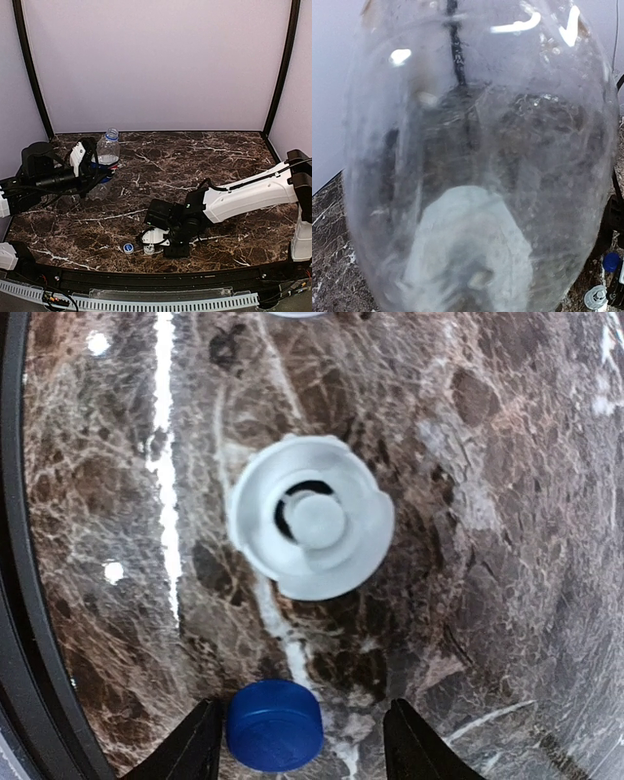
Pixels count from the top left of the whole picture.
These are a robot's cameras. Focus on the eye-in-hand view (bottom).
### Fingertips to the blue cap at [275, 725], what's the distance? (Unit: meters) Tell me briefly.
Distance is 0.014 m.

